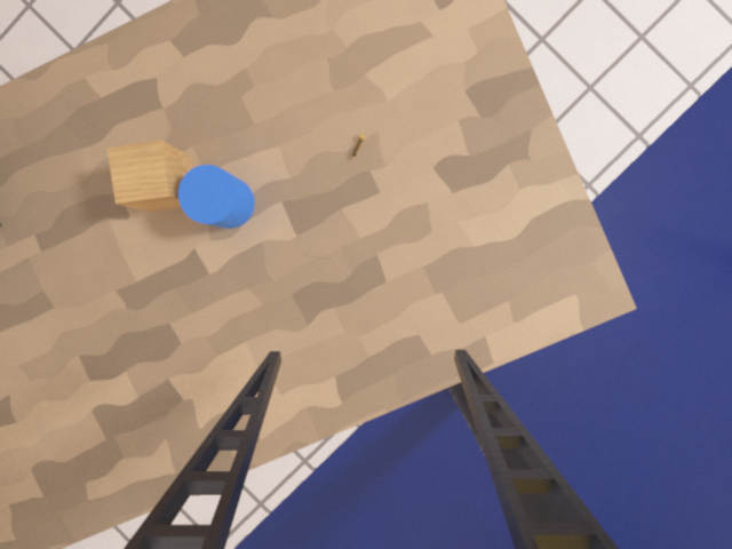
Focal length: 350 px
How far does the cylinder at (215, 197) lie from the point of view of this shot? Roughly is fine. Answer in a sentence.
The camera is separated from the cylinder at (215, 197) by 24 centimeters.

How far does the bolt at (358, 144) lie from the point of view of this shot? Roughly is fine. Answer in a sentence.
The camera is separated from the bolt at (358, 144) by 26 centimeters.

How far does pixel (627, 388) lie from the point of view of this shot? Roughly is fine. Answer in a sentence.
The camera is separated from pixel (627, 388) by 118 centimeters.

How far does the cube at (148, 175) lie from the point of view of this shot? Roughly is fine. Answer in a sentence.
The camera is separated from the cube at (148, 175) by 23 centimeters.

